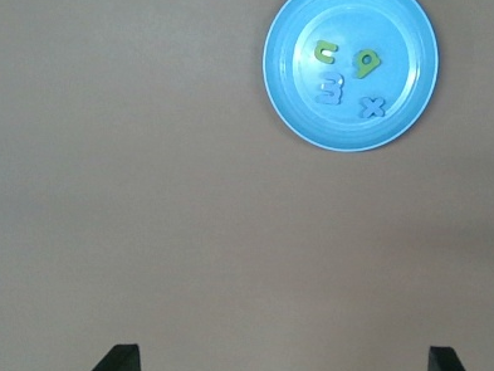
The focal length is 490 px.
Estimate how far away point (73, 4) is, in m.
0.598
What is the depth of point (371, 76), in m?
0.574
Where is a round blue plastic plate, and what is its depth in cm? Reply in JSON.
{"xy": [351, 55], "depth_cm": 57.2}
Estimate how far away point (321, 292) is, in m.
0.640
